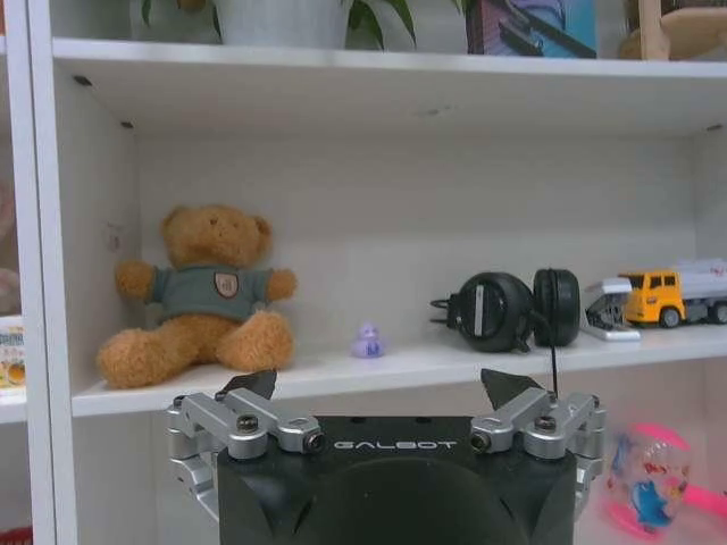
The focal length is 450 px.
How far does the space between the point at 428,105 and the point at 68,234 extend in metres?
0.447

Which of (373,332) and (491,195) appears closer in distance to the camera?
(373,332)

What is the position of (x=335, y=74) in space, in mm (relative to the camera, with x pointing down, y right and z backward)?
(-221, -25, -484)

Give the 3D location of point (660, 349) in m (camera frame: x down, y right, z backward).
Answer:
(0.087, 0.360, -0.527)

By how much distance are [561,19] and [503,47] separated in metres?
0.093

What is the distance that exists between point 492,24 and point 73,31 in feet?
1.598

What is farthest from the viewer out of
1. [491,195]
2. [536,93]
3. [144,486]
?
[491,195]

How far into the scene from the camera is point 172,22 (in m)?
0.634

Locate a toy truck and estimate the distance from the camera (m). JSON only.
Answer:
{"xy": [670, 293], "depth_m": 0.648}

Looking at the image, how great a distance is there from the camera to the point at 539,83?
533mm

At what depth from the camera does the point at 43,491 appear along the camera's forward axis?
417mm

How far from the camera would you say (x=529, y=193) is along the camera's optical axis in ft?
2.477

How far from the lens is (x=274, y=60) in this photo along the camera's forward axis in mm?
455

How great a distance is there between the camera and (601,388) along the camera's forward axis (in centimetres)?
77.2

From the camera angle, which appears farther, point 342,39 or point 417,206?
point 417,206

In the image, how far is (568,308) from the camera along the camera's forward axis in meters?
0.529

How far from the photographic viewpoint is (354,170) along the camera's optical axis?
704mm

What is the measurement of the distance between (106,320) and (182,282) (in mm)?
95
